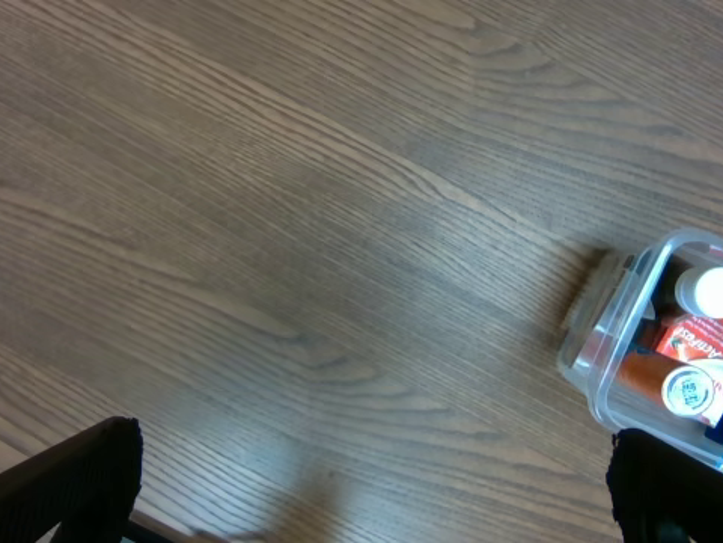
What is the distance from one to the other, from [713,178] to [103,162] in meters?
0.490

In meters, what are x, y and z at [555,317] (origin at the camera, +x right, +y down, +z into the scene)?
(0.157, 0.037, 0.391)

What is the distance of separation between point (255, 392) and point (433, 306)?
16.0cm

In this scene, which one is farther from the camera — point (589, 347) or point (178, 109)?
point (178, 109)

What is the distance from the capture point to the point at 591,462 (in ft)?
1.294

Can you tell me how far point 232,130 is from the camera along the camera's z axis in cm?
39.2

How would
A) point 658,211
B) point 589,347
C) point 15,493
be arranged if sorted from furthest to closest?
point 658,211 > point 589,347 > point 15,493

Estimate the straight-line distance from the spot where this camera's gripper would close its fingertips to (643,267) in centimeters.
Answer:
28.6

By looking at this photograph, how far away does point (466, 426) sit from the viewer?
39.6 cm

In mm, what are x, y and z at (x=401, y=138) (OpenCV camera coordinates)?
(32, -106, 388)

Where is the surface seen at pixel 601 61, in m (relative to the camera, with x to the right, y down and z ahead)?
(0.191, -0.167, 0.381)

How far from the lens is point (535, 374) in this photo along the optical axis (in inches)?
15.47

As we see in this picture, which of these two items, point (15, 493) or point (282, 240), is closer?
point (15, 493)

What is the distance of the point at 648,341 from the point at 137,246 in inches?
15.86

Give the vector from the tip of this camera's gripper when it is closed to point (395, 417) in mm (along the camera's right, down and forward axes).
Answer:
(26, 84, 302)

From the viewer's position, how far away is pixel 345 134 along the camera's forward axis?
389 mm

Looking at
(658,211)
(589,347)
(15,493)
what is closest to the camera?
(15,493)

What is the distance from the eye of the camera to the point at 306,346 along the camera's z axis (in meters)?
0.397

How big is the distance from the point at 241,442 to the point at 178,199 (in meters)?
0.203

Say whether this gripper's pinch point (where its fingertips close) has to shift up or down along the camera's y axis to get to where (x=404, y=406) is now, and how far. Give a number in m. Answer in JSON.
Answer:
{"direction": "down", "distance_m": 0.076}

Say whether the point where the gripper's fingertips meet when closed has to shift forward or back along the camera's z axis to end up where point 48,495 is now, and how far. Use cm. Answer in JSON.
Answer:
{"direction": "back", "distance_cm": 2.5}

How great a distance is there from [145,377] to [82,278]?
0.095m

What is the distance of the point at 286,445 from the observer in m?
0.400

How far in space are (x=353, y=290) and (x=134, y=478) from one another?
0.989 ft

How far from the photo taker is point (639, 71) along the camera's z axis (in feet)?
1.250

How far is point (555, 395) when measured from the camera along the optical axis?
0.393 m

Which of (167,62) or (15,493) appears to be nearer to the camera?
(15,493)
